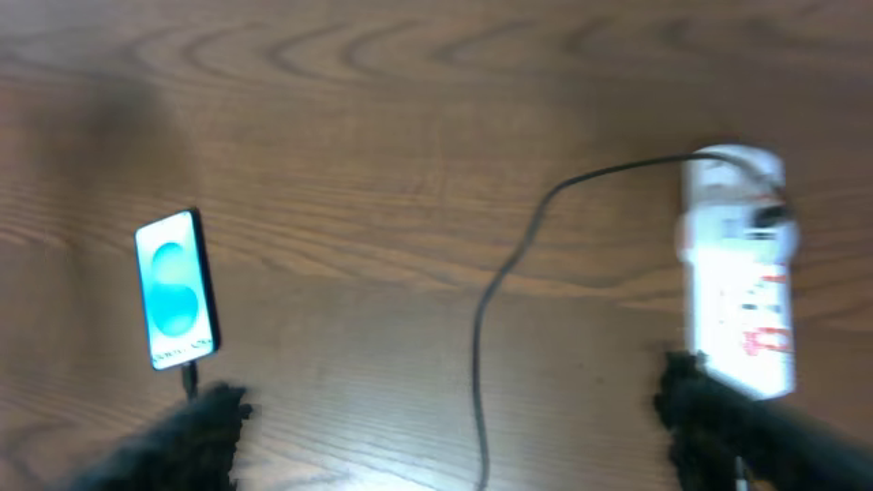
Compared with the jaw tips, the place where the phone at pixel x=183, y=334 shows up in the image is higher.
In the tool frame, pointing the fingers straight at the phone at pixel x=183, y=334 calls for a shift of 254 millimetres to the left and 198 millimetres down.
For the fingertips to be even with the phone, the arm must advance 293 millimetres.
